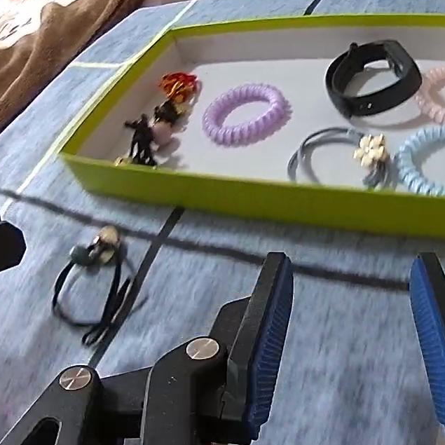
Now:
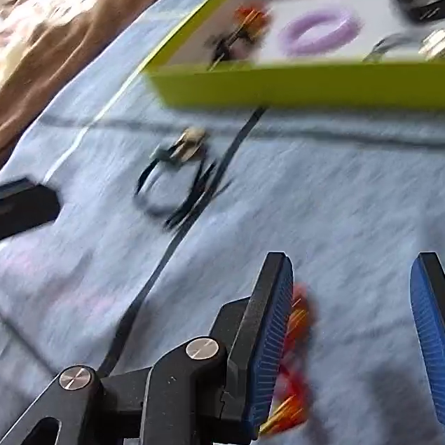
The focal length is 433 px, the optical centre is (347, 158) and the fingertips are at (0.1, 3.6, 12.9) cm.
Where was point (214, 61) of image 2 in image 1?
[130, 154]
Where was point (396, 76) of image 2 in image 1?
[319, 199]
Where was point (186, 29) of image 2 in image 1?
[108, 101]
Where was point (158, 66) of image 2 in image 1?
[73, 151]
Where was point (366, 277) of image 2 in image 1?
[283, 427]
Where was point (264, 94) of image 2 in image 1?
[181, 197]
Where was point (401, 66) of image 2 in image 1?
[324, 190]
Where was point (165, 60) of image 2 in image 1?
[82, 141]
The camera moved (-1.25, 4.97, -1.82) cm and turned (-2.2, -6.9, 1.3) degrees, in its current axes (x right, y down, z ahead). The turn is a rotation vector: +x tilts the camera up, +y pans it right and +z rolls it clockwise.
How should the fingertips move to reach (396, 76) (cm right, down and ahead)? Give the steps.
In image 1: (319, 199)
Lens distortion: small
With the camera's turn undone = (319, 199) rotated by (2.2, 6.9, -1.3) degrees = (372, 182)
Shift in y = 182 − 76 = 106 px
Pixels from centre = 182 − 158 = 24 px
Depth = (focal length × move down − pixels from centre × move ahead) ÷ shift = (433 × 4.97 − 24 × (-1.82)) ÷ 106 = (2152.01 − (-43.68)) ÷ 106 = 2195.69 ÷ 106 = 20.7 cm
Right of the camera = (x − centre x) × depth ÷ focal length = (396 − 347) × 20.7 ÷ 433 = 2.3 cm
Down from the camera = (y − centre y) × depth ÷ focal length = (76 − 158) × 20.7 ÷ 433 = -3.9 cm
From the fingertips = (right, down, depth) − fingertips = (2.3, -3.9, 20.7) − (0.1, 3.6, 12.9) = (2.2, -7.5, 7.8) cm
Would the fingertips close on that exact spot? no
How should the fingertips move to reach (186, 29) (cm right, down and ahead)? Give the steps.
In image 1: (108, 101)
Lens distortion: too large to triangulate
Depth ≈ 29.9 cm
Right of the camera ≈ -12.2 cm
Down from the camera ≈ -9.7 cm
From the fingertips = (right, down, depth) − fingertips = (-12.2, -9.7, 29.9) − (0.1, 3.6, 12.9) = (-12.3, -13.3, 17.0) cm
Would the fingertips close on that exact spot? no
